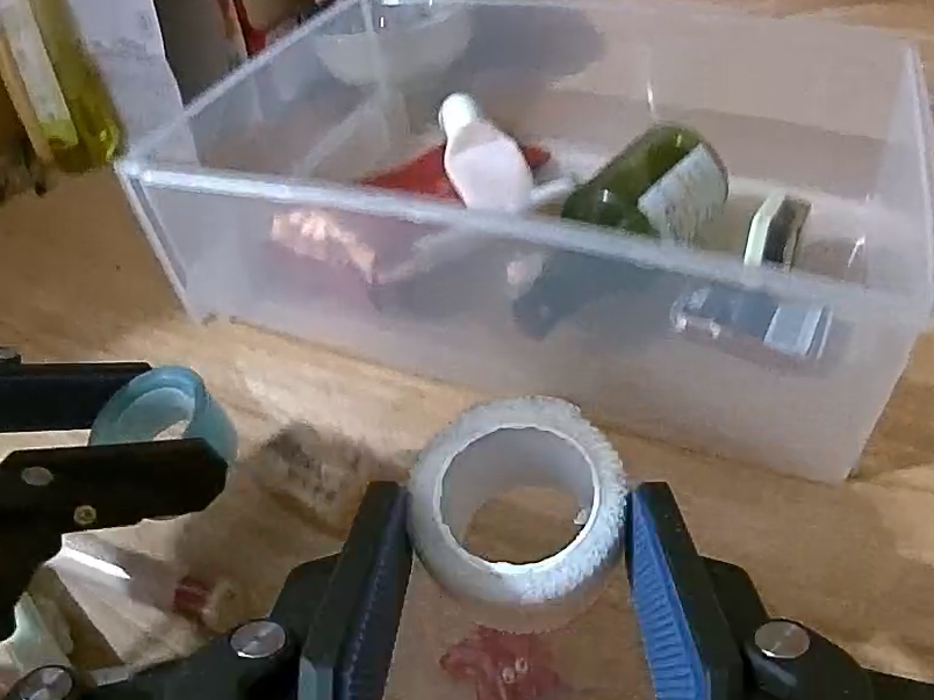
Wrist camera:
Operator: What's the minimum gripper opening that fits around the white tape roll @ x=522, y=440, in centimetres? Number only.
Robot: 3.8
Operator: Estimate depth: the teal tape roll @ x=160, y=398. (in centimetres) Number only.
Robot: 17.7
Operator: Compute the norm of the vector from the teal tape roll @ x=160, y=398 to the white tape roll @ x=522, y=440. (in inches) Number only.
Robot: 4.3
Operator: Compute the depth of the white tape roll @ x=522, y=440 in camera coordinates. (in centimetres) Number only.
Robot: 12.9
